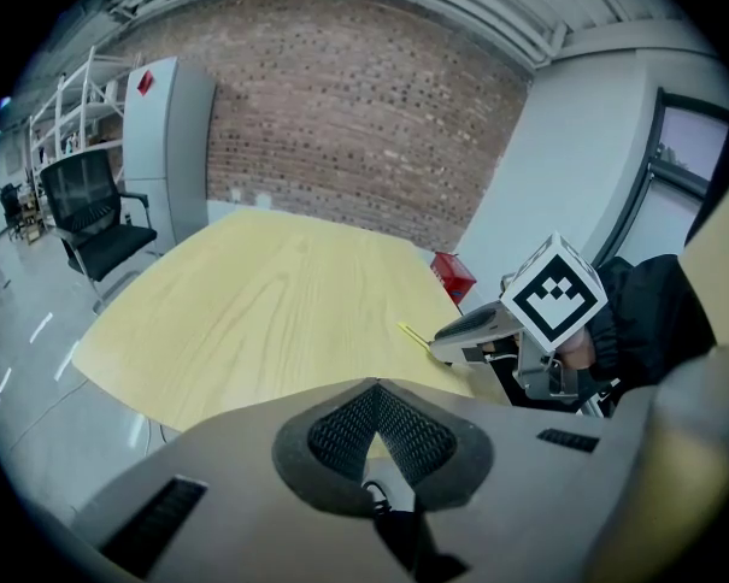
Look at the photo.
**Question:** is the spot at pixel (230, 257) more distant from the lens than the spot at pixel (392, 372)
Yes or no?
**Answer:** yes

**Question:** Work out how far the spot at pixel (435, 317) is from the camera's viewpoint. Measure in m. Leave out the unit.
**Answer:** 0.311

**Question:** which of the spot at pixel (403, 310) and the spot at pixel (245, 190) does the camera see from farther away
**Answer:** spot at pixel (245, 190)

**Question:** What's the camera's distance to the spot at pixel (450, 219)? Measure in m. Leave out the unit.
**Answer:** 1.614

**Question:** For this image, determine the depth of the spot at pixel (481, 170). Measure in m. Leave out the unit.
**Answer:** 1.292

